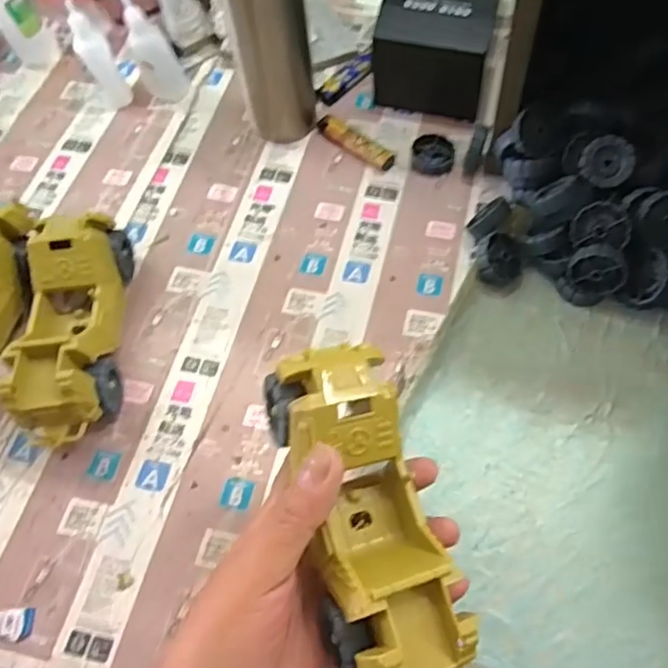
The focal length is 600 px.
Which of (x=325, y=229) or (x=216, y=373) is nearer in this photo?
(x=216, y=373)

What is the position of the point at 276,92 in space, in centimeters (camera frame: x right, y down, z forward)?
(-4.7, -20.4, 52.1)

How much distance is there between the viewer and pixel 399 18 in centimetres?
50.8

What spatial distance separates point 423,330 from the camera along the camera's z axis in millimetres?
448

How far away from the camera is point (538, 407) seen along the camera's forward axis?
405 mm

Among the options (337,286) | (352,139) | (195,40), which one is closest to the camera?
(337,286)

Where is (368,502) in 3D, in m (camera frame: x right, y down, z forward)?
(0.018, 0.086, 0.302)

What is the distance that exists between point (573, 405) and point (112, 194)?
42.0cm

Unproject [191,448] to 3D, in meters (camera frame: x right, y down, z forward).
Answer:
(-0.098, 0.080, 0.421)

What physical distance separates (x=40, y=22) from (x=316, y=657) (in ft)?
2.102

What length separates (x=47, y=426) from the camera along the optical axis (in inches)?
15.77

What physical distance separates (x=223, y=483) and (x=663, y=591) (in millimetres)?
284

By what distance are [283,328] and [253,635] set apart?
0.252 meters

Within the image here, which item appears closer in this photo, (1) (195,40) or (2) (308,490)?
(2) (308,490)

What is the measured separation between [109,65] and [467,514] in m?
0.505

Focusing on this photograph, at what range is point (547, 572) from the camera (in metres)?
0.349

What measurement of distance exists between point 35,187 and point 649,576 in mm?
573

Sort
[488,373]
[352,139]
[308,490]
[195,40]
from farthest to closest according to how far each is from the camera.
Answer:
[195,40] > [352,139] > [488,373] > [308,490]

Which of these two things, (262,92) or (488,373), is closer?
(488,373)

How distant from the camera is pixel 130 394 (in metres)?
0.447

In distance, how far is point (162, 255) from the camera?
0.504 metres

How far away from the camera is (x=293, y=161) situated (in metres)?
0.543

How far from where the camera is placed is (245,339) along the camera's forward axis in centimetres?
46.0
